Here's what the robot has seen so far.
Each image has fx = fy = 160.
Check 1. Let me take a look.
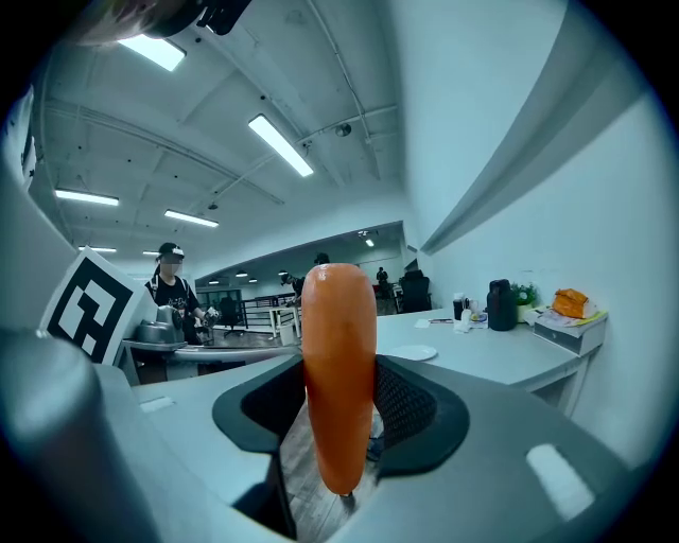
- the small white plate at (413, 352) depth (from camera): 0.55 m
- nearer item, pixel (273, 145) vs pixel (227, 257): pixel (273, 145)
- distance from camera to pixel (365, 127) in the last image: 1.63 m
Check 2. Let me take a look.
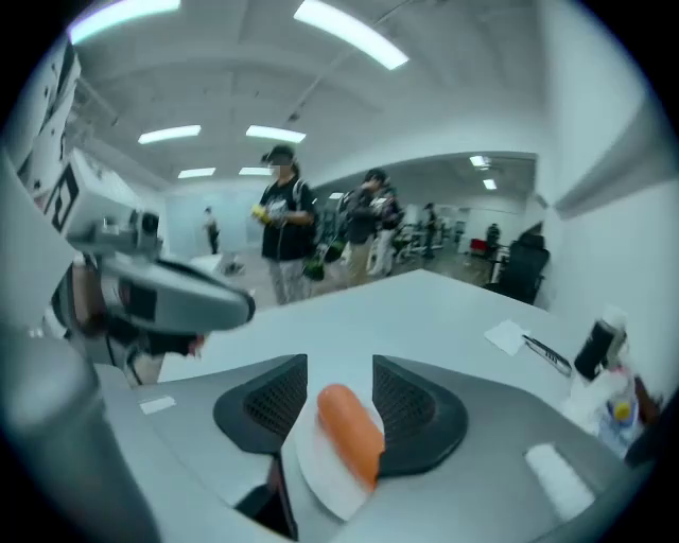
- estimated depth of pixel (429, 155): 1.95 m
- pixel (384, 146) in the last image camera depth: 2.51 m
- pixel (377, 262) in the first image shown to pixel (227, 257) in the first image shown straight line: 4.68 m
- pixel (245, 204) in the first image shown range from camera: 3.54 m
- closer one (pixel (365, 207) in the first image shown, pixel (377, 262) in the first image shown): pixel (365, 207) in the first image shown
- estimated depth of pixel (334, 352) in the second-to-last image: 0.08 m
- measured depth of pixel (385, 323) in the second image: 0.36 m
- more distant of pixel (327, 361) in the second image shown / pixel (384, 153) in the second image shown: pixel (384, 153) in the second image shown
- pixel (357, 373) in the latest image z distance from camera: 0.23 m
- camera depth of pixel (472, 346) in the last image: 0.26 m
